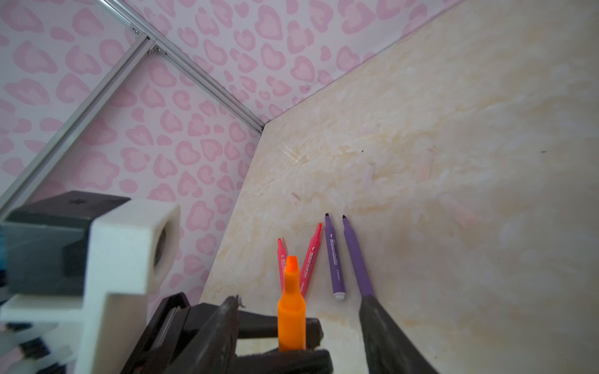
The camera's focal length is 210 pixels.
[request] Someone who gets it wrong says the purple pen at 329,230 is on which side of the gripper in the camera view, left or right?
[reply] Left
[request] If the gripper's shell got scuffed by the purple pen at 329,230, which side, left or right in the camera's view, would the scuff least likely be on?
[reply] Left
